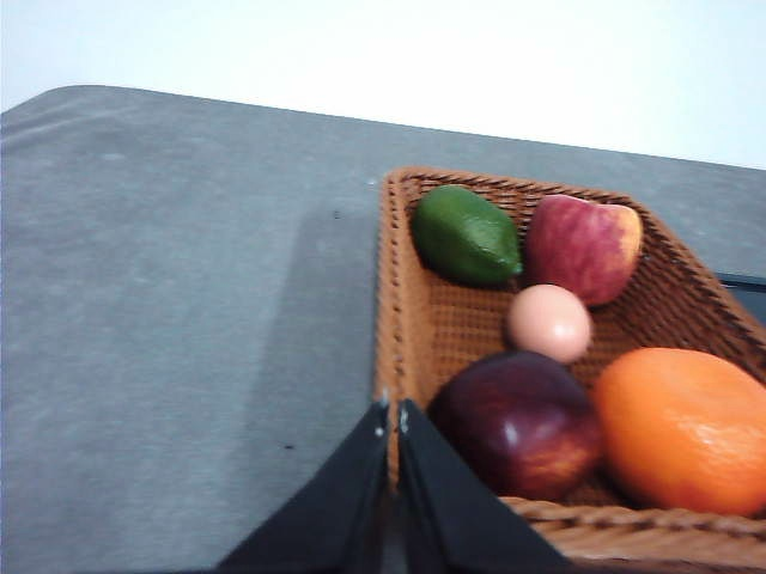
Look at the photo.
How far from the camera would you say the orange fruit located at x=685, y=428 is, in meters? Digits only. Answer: 0.207
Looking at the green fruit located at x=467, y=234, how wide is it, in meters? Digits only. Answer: 0.059
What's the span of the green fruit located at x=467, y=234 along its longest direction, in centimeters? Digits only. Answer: 8.3
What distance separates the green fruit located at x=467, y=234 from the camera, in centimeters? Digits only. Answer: 34.8
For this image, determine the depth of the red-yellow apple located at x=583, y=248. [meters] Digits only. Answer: 0.331
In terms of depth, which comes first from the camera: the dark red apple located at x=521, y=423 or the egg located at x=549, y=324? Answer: dark red apple
